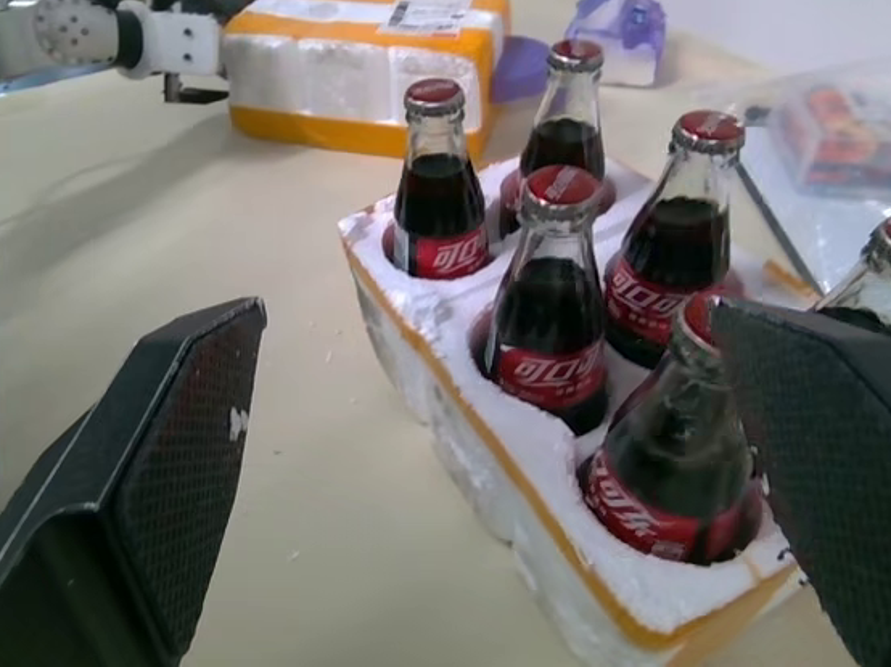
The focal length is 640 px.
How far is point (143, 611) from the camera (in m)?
0.06
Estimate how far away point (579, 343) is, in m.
0.23
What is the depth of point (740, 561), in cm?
19.2
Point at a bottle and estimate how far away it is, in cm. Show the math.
Position in the image: (676, 253)
Endpoints: (626, 356), (737, 123)
Span in pixels = sqrt((737 - 626)^2 + (356 - 123)^2) = 258 px
Real span ≈ 10.3 cm
Distance from the camera = focal length * real span / span in pixels = 640 * 10.3 / 258 = 25.6 cm
